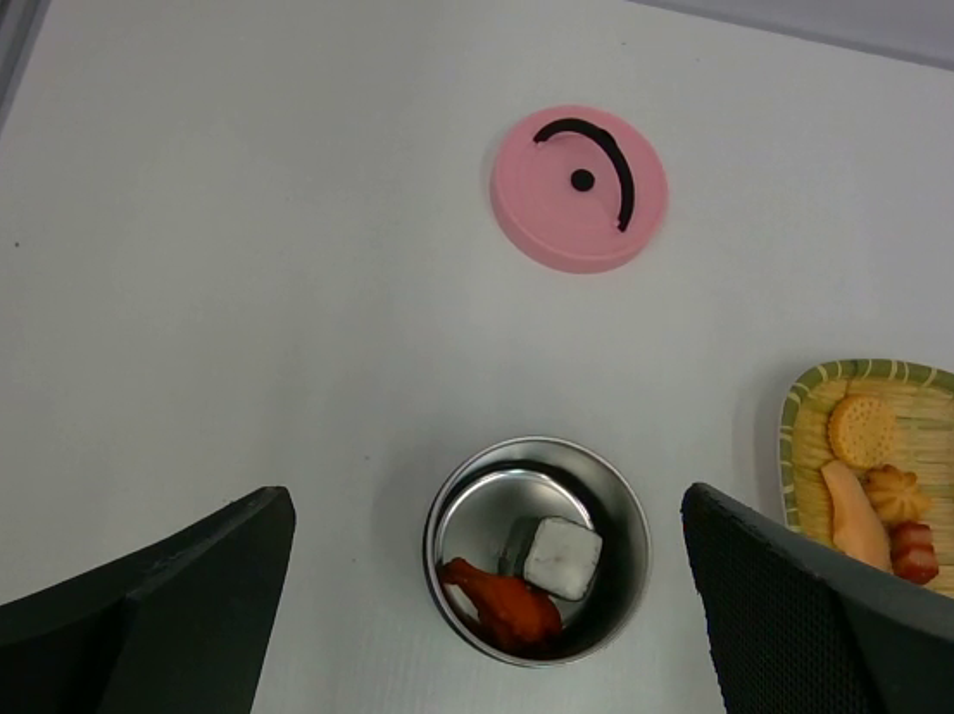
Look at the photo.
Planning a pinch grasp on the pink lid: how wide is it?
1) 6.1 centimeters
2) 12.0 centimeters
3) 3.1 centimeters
2)
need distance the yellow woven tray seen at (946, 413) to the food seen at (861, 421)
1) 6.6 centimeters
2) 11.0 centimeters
1)
